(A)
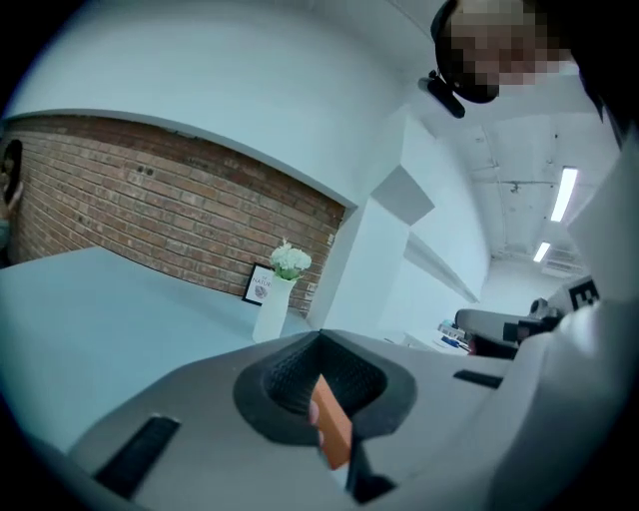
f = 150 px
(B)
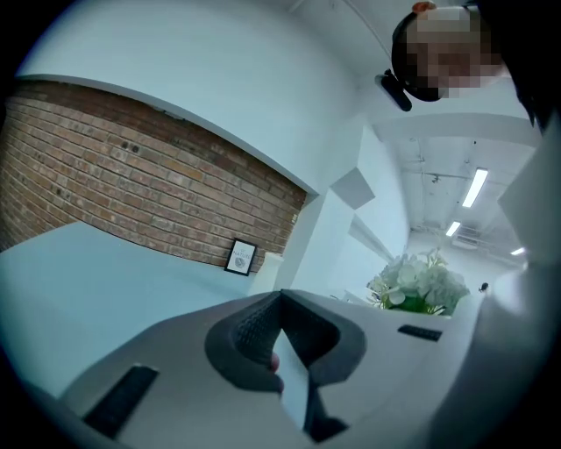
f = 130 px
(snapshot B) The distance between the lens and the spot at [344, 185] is 83 cm.
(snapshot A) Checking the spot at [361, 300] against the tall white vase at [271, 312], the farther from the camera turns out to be the spot at [361, 300].
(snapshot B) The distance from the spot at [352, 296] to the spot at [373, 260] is 150 cm.
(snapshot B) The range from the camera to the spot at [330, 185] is 83 cm.
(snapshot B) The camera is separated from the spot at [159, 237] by 54 cm.
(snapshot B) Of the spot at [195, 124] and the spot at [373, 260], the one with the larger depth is the spot at [373, 260].
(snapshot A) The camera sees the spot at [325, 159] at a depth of 67 cm.
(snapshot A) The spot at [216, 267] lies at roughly 66 cm from the camera.
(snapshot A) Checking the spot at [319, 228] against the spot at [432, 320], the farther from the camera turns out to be the spot at [432, 320].
